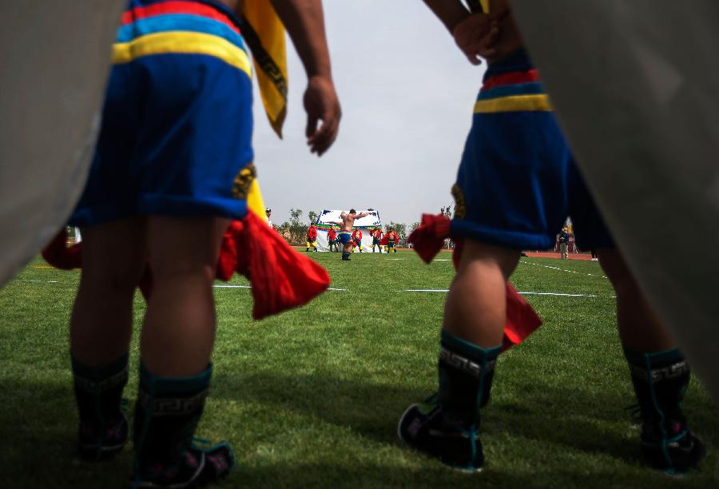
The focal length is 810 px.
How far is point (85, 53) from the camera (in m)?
1.14
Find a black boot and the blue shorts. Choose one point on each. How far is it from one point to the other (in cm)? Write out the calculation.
Black boot: at (453, 406), depth: about 198.6 cm
Blue shorts: at (520, 168), depth: about 196.3 cm
Difference across the image: about 60.0 cm
Depth difference = 198.6 - 196.3 = 2.3 cm
Total distance = sqrt(difference across the image^2 + depth difference^2) = sqrt(60.0^2 + 2.3^2) = 60.0 cm
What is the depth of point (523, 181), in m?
1.96
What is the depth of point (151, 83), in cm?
164.2
